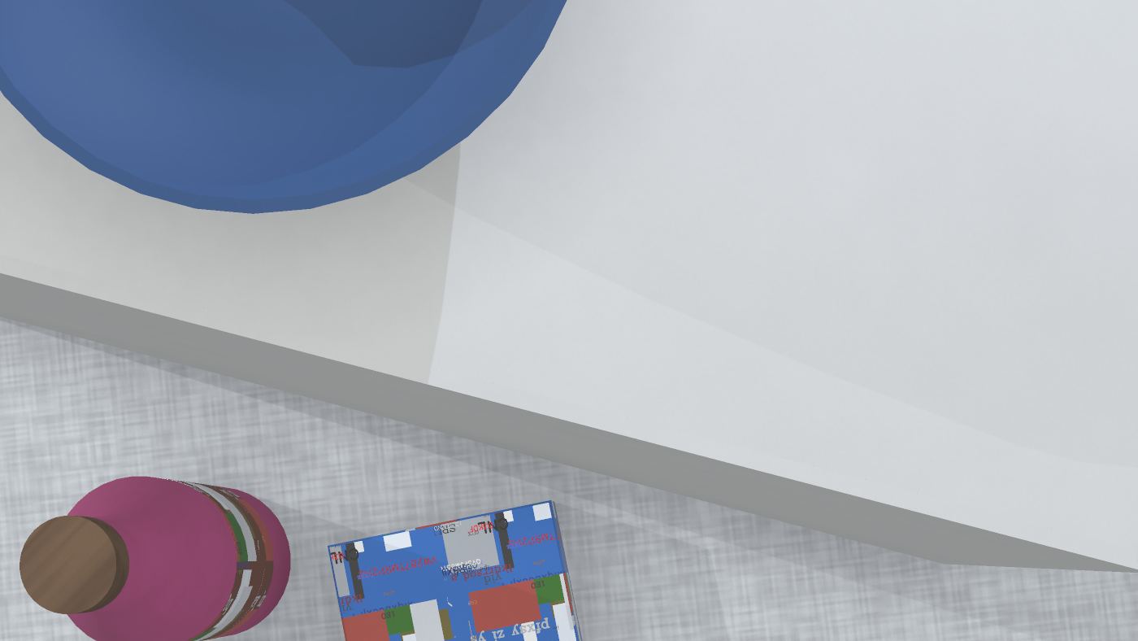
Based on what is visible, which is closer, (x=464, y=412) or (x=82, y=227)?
(x=82, y=227)

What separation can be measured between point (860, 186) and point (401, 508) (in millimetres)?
459

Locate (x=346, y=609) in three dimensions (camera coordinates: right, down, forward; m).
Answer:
(-0.086, 0.112, 0.925)

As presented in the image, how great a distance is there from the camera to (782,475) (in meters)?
0.525

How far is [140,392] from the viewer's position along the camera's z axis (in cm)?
96.7

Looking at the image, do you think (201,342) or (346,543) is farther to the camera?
(346,543)

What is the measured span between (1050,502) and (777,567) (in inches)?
16.95

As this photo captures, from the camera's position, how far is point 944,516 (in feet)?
1.714

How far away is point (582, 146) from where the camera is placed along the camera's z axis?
0.534m

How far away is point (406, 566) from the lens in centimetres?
92.5

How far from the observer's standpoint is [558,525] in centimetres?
94.3

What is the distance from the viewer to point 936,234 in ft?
1.734

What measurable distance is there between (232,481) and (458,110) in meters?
0.474

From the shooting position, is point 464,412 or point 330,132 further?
point 464,412

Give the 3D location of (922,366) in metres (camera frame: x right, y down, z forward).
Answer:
(0.078, 0.010, 0.526)

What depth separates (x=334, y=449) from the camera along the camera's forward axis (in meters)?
0.961

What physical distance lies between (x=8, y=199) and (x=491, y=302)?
112 millimetres
